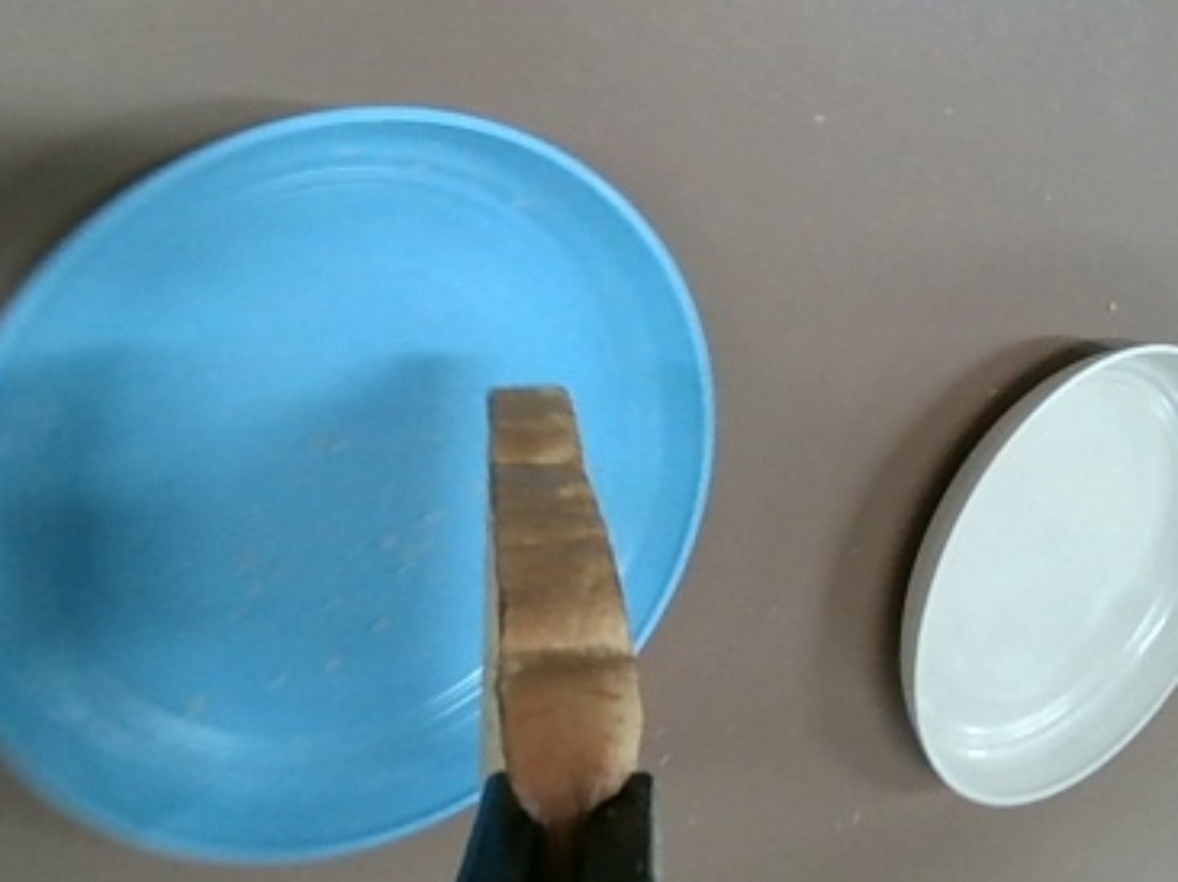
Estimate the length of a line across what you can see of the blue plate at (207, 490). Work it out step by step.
True size ≈ 20.2 cm
Edge pixels: (4, 759), (620, 197)
Apparent size = sqrt((620 - 4)^2 + (759 - 197)^2) = 834 px
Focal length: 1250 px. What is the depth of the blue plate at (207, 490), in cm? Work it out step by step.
Distance from the camera = focal length * true size / apparent size = 1250 * 20.2 / 834 = 30.3 cm
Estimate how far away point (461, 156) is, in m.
0.311
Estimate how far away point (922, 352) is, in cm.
44.3
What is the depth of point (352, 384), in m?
0.318
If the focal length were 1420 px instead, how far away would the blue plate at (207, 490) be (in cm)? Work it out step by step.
Distance from the camera = focal length * true size / apparent size = 1420 * 20.2 / 834 = 34.4 cm
